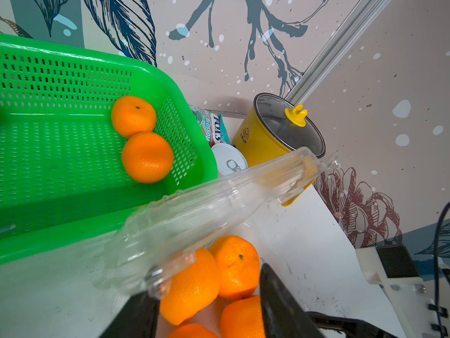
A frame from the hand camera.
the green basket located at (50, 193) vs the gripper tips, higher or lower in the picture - higher
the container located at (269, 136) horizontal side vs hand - right
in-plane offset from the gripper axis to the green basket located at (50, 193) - 20 centimetres left, 5 centimetres down
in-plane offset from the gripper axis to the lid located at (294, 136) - 16 centimetres right, 3 centimetres down
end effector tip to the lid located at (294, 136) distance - 31 centimetres
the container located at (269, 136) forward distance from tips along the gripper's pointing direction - 26 centimetres
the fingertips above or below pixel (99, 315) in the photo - above
